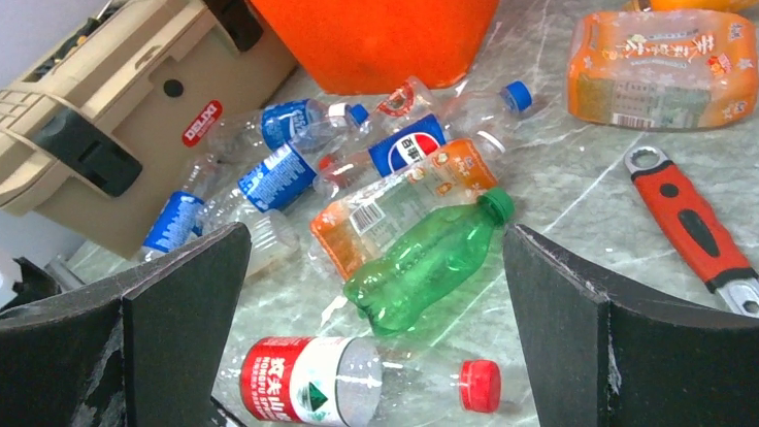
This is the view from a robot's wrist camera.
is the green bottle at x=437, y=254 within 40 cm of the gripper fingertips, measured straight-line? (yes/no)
Yes

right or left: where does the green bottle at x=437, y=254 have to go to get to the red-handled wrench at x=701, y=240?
right

